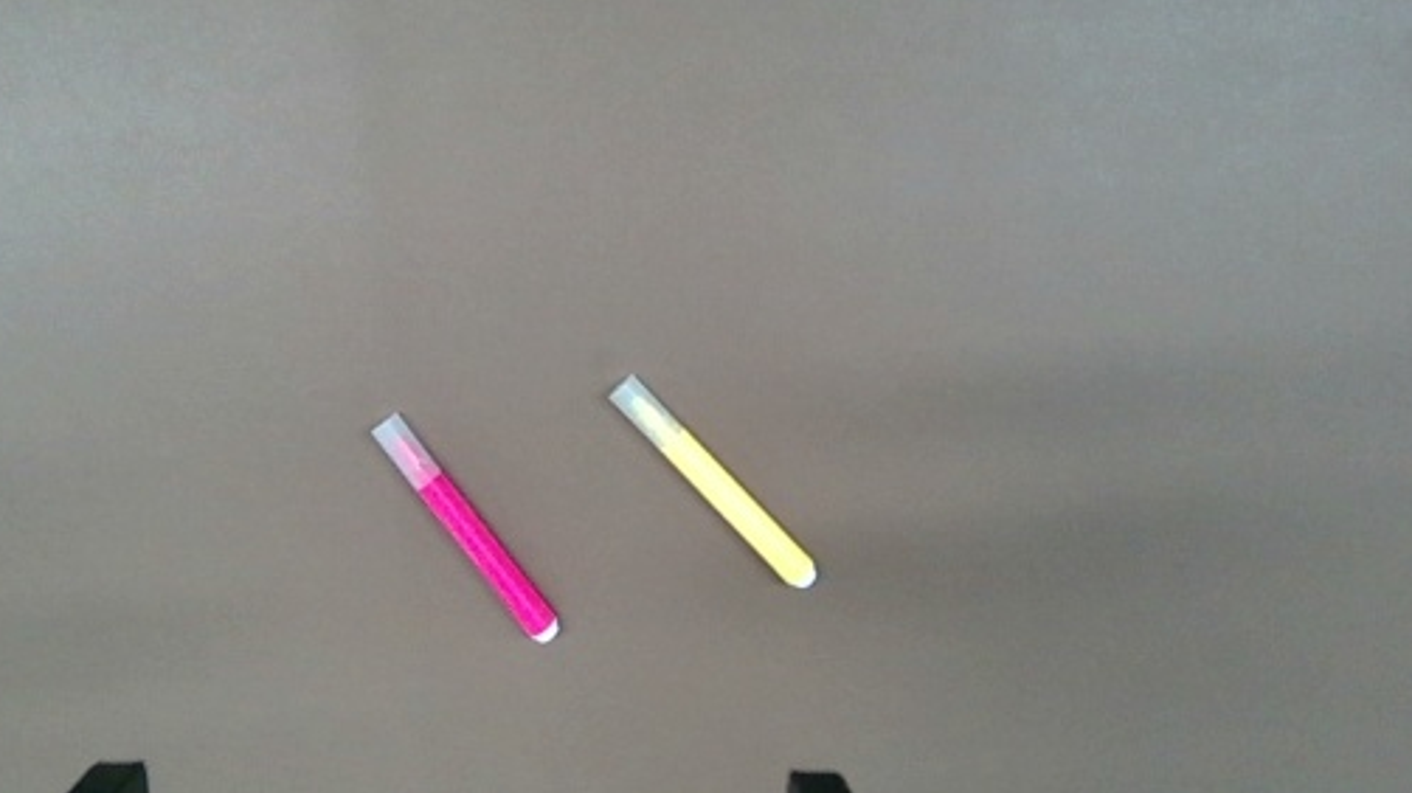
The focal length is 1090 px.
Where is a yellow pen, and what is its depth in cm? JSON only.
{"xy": [634, 397], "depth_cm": 51.0}
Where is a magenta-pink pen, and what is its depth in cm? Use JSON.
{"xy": [465, 524], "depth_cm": 51.9}
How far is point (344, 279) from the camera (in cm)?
50.7
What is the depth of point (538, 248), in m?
0.503
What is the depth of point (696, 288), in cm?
50.5
